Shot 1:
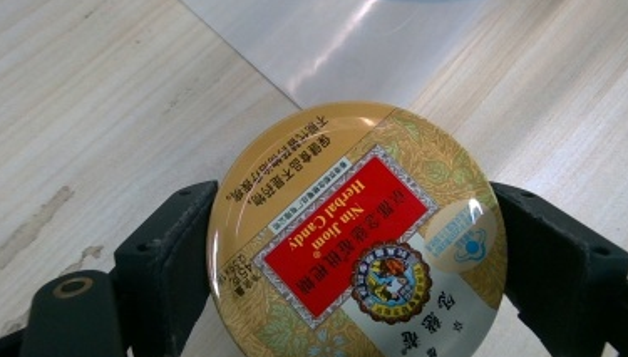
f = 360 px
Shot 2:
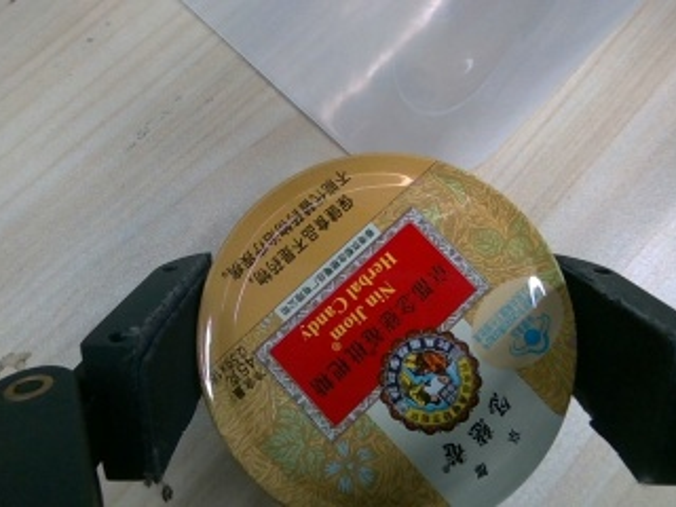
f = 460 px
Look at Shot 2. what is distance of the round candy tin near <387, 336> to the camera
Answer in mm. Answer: around 78 millimeters
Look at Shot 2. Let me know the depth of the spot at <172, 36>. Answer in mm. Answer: around 133 millimeters
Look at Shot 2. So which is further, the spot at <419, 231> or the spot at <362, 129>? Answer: the spot at <362, 129>
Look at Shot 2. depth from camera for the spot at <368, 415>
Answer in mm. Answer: around 76 millimeters
